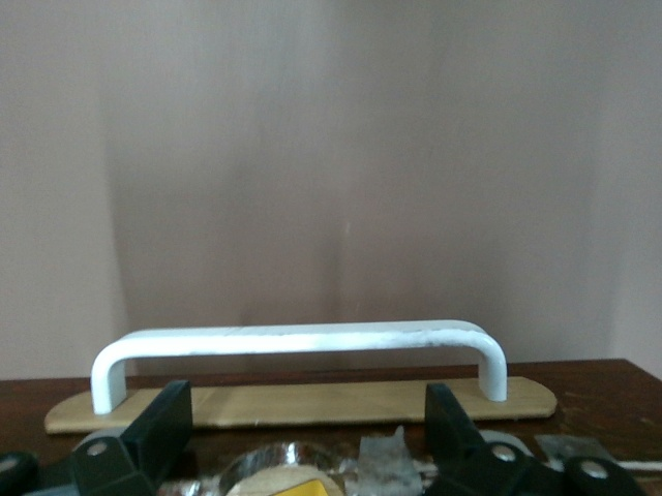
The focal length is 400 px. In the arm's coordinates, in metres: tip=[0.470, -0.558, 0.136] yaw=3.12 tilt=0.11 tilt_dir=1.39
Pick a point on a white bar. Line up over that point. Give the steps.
White bar: pixel (197, 341)
Spot straight below the gripper: (310, 393)
Error right in the picture ≈ -0.048 m
Error up in the picture ≈ 0.024 m
Picture right, in the arm's axes = (cos(yaw), sin(yaw)) = (cos(3.12), sin(3.12)) = (-1.000, 0.022)
Picture up, in the arm's axes = (-sin(yaw), cos(yaw)) = (-0.022, -1.000)
Move = error right × picture right + error up × picture up = -0.048 × (-1.000, 0.022) + 0.024 × (-0.022, -1.000) = (0.047, -0.025) m
New position = tip + move = (0.470, -0.558) + (0.047, -0.025) = (0.517, -0.583) m
Distance to move = √(0.047² + (-0.025)²) = 0.053 m
Lined up already (within 0.02 m)? 0.053 ≥ 0.02, so no
